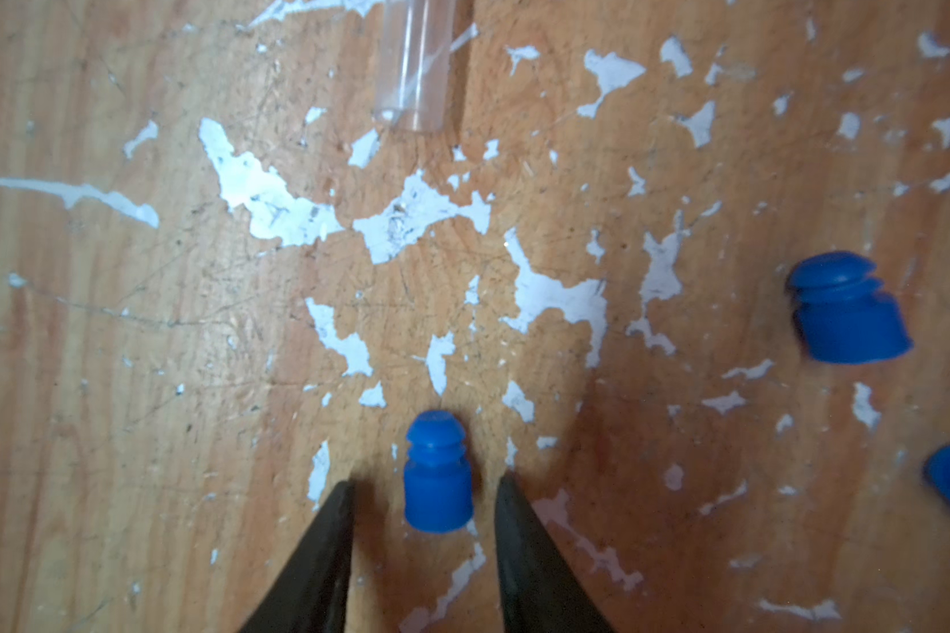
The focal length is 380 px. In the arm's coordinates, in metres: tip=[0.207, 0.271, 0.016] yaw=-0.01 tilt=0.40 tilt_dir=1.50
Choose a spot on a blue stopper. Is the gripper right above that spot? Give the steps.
Blue stopper: pixel (438, 474)
Where the gripper would land: (428, 500)
Error right in the picture ≈ 0.002 m
Error up in the picture ≈ 0.011 m
Picture right, in the arm's axes = (cos(yaw), sin(yaw)) = (cos(-0.01), sin(-0.01)) = (1.000, -0.010)
Picture up, in the arm's axes = (-sin(yaw), cos(yaw)) = (0.010, 1.000)
Move = error right * picture right + error up * picture up = 0.002 * (1.000, -0.010) + 0.011 * (0.010, 1.000) = (0.002, 0.011) m
Goal = tip + move = (0.207, 0.271) + (0.002, 0.011) = (0.209, 0.282) m
Length of the move = sqrt(0.002^2 + 0.011^2) = 0.011 m
Lined up (within 0.02 m)? 0.011 < 0.02, so yes
